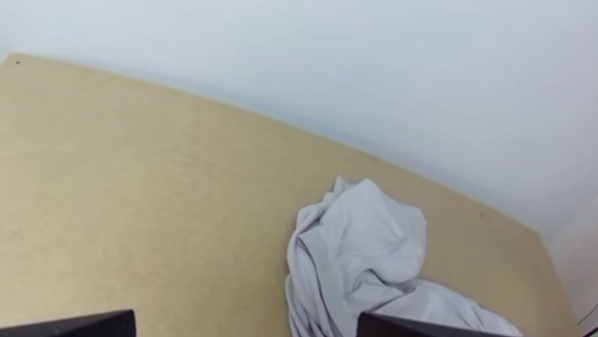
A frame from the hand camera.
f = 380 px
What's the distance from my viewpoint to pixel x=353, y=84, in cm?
Somewhere near 58.9 centimeters.
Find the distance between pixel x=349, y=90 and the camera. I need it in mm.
Somewhere near 594 millimeters.
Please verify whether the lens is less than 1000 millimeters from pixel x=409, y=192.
yes
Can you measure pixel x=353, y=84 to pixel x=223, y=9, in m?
About 0.232 meters.
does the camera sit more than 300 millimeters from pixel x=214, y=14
yes
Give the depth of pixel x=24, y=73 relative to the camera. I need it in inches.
It's roughly 15.8 inches from the lens.
